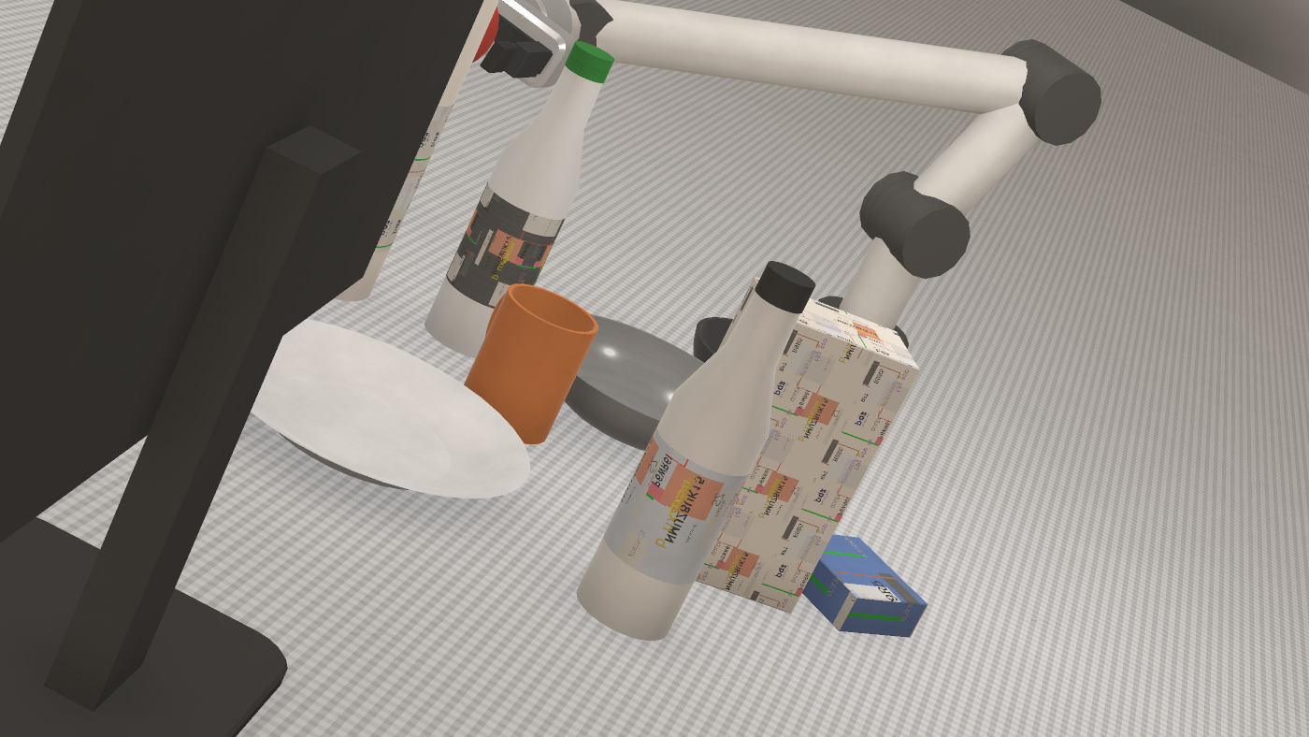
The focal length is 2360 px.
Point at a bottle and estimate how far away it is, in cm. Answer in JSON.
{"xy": [520, 207], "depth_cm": 162.9}
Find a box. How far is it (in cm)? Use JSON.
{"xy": [862, 591], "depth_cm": 151.9}
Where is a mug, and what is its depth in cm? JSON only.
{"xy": [531, 357], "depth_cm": 154.1}
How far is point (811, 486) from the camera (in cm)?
147.2
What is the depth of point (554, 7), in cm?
189.4
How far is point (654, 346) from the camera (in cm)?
174.8
